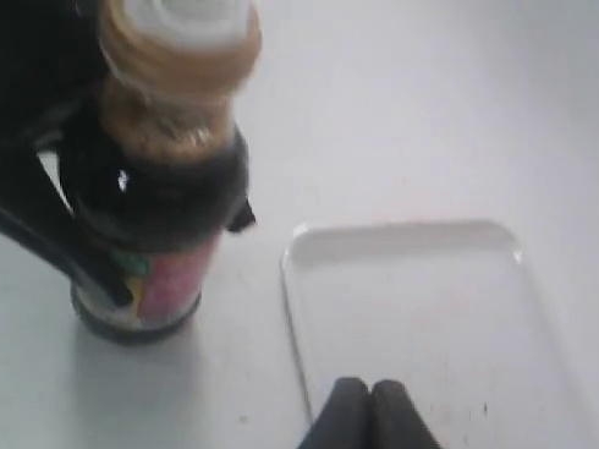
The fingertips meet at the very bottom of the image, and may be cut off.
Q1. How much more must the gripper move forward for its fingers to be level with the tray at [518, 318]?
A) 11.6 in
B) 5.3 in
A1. A

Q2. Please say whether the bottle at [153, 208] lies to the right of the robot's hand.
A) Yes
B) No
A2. B

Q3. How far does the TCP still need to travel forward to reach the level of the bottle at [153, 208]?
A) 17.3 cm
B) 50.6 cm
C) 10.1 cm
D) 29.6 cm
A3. C

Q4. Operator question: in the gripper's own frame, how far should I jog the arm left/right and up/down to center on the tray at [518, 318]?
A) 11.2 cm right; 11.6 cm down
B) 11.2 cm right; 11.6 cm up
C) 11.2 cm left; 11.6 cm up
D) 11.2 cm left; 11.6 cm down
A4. A

